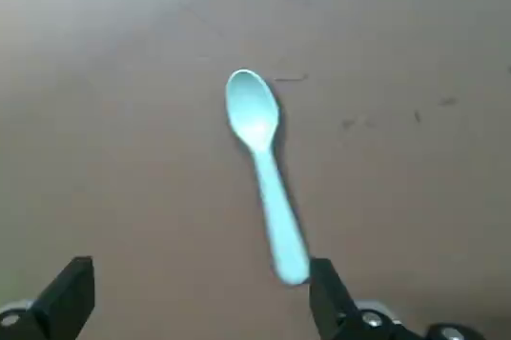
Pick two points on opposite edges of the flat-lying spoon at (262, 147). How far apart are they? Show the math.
Actual span ≈ 16.8 cm
Endpoints: (243, 70), (296, 284)
Span in the image = √((296 − 243)² + (284 − 70)²) = 220 px
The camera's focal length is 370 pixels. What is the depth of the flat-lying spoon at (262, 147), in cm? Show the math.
Distance from the camera = focal length × actual span ÷ span in the image = 370 × 16.8 ÷ 220 = 28.3 cm
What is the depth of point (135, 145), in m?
0.30
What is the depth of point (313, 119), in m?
0.26
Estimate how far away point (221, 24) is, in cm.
26.2
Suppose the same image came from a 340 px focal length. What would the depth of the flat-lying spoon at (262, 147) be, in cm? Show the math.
Distance from the camera = focal length × actual span ÷ span in the image = 340 × 16.8 ÷ 220 = 26.0 cm
